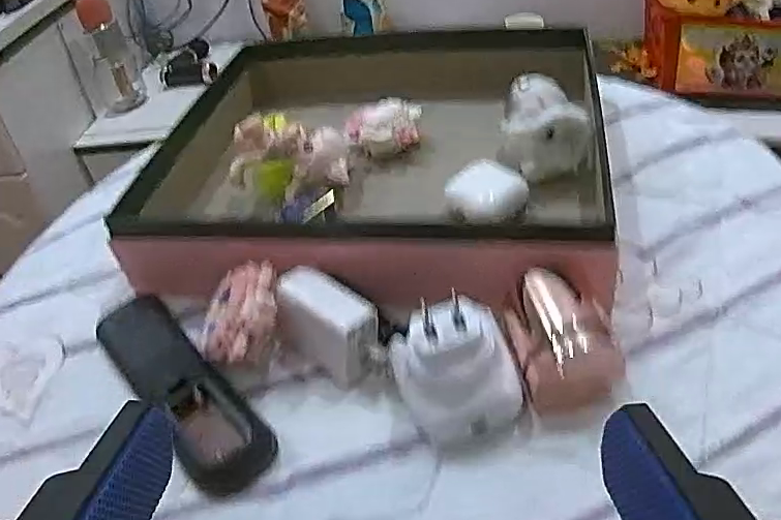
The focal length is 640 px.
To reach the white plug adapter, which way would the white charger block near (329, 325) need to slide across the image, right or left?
right
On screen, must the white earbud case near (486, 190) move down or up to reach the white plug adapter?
down
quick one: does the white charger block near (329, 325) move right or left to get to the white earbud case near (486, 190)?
right
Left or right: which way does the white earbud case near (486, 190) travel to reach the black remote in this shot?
left
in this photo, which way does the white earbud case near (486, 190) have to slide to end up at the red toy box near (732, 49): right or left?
right
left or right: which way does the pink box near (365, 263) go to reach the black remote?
left
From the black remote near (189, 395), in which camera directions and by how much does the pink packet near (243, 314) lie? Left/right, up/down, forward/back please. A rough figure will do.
3 centimeters to the right, then 4 centimeters up, then 0 centimeters forward
